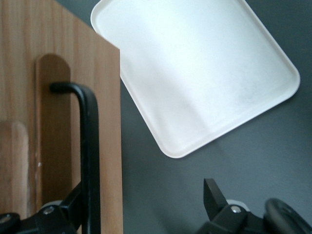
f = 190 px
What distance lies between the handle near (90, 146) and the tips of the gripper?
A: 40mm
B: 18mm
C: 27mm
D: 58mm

D

